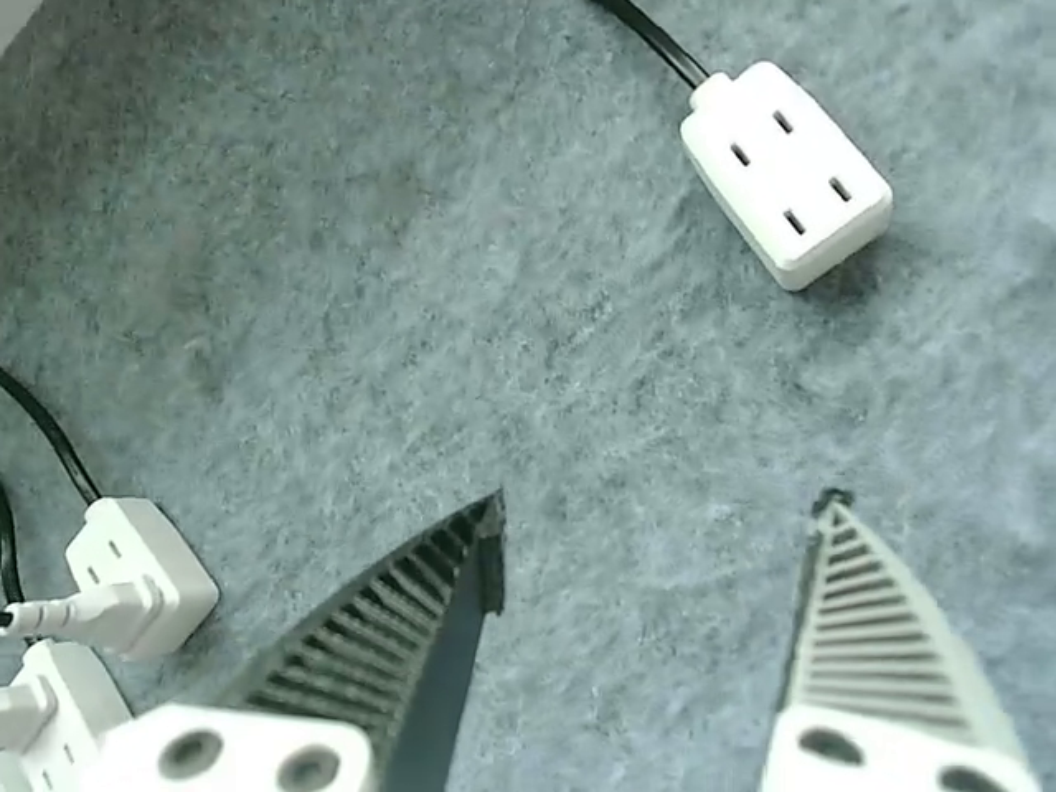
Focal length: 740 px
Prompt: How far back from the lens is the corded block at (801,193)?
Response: Estimated at 6.8 in.

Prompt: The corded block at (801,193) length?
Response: Estimated 2.3 in.

